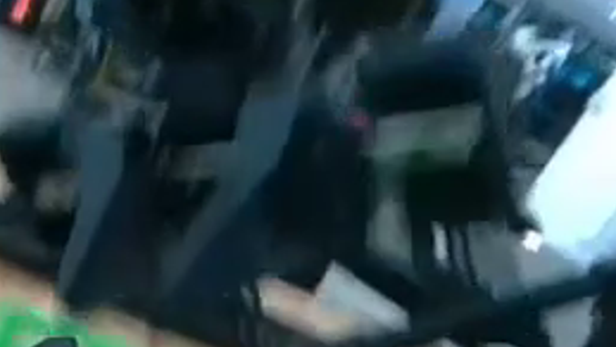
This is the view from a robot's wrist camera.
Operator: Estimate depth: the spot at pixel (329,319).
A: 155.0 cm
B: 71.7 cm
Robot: B
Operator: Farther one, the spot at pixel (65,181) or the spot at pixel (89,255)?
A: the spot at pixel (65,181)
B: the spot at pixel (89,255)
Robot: A
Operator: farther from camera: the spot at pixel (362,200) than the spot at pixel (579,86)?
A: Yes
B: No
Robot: B
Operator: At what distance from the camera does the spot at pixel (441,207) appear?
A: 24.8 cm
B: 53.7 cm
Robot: A
